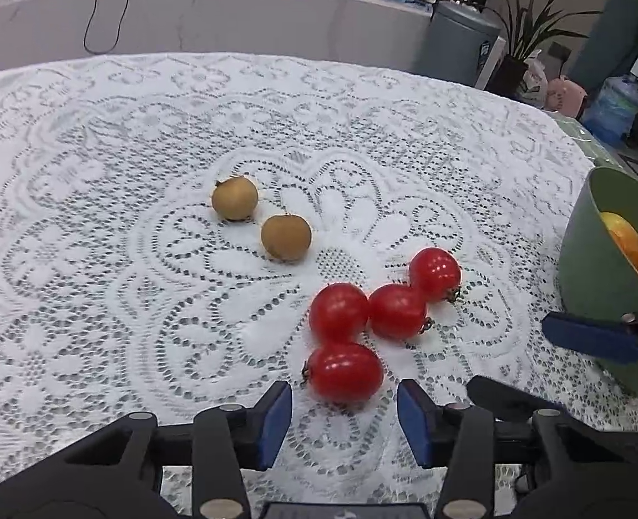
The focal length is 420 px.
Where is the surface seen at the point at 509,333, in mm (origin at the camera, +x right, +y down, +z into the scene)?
(119, 45, 237)

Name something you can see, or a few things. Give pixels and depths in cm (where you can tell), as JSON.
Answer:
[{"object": "grey bin", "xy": [459, 43], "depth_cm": 126.4}, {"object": "green bowl", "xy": [598, 276], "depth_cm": 20.7}, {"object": "white lace tablecloth", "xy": [65, 254]}]

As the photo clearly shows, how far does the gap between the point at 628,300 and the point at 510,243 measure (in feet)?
0.392

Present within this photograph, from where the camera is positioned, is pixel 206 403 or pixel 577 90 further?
pixel 577 90

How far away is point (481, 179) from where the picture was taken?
0.353m

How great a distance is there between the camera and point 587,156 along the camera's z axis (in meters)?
0.496

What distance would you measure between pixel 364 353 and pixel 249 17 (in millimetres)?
1432

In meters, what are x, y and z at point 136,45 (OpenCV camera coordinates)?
(-0.647, -0.760, 1.220)

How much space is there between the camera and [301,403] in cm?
18.2

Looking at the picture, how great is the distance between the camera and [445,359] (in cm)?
21.5

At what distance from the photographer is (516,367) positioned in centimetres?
22.1

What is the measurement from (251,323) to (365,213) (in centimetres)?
12.1

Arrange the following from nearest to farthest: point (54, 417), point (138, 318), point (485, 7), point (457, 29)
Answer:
point (54, 417) → point (138, 318) → point (457, 29) → point (485, 7)

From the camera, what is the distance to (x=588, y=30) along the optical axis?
170.1cm

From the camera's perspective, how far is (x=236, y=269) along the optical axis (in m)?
0.227

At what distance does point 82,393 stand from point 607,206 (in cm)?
38.4

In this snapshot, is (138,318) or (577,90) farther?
(577,90)

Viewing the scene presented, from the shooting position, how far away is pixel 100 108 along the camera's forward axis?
0.316m
